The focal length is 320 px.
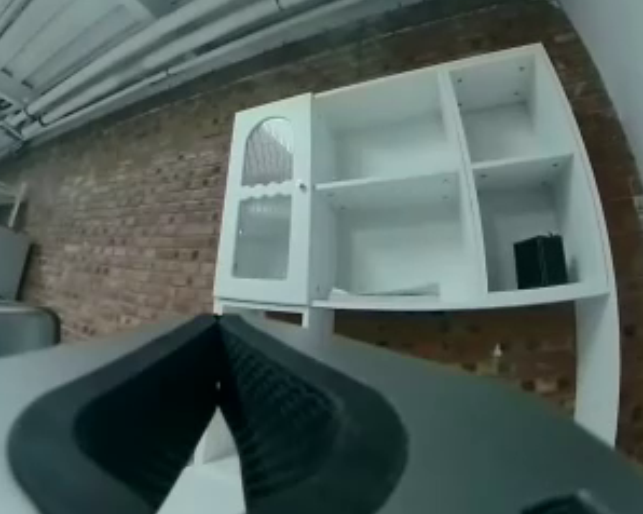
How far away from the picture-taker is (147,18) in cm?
129.1

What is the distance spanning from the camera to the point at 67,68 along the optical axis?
1783 millimetres

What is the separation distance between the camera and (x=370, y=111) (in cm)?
103.7

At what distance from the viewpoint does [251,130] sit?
1020 mm

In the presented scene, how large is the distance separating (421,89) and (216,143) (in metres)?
0.999

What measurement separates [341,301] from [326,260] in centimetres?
18.9

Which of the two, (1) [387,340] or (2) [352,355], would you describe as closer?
(2) [352,355]

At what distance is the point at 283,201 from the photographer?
0.937 m

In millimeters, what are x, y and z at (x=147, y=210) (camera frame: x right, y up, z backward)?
(-908, 213, -1560)

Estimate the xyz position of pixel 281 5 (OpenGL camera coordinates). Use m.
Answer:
(-0.116, 1.072, -1.144)

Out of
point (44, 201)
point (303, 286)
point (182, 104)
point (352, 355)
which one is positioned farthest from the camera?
point (44, 201)

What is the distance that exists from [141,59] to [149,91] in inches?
13.59

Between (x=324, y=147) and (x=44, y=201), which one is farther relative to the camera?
(x=44, y=201)

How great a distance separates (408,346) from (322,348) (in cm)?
102.0

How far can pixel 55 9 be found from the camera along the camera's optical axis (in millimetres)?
1226

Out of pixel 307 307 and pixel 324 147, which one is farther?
pixel 324 147

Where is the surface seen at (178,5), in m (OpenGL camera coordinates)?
(-0.787, 1.467, -1.413)

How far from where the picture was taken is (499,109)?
99.6 cm

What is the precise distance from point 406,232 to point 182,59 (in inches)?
58.84

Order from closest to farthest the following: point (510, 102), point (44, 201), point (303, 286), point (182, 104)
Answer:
point (303, 286), point (510, 102), point (182, 104), point (44, 201)

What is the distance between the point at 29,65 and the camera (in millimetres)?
1678

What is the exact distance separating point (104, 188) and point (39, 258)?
2.800 feet

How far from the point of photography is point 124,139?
1.792 meters
